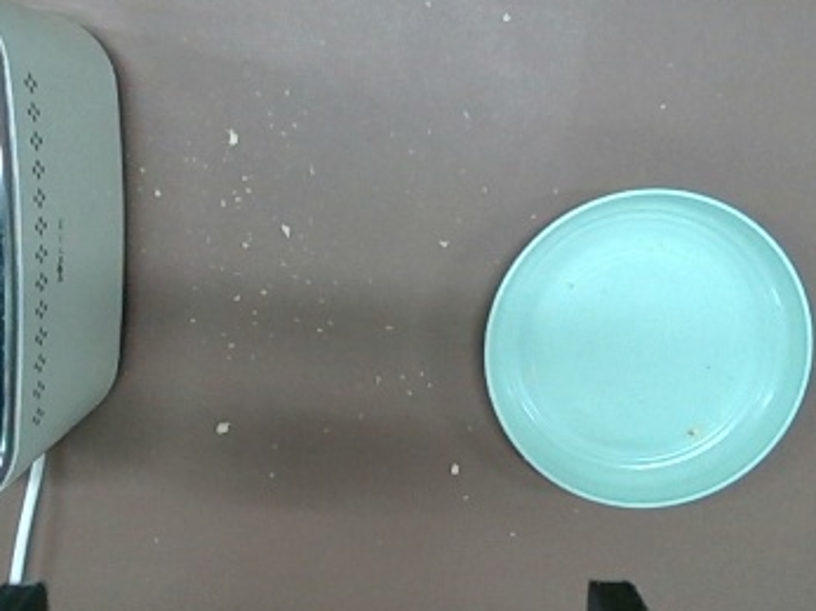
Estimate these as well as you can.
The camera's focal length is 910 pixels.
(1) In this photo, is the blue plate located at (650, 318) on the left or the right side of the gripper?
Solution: Right
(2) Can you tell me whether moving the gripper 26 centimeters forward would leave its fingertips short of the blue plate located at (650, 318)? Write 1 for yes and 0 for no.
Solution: 1
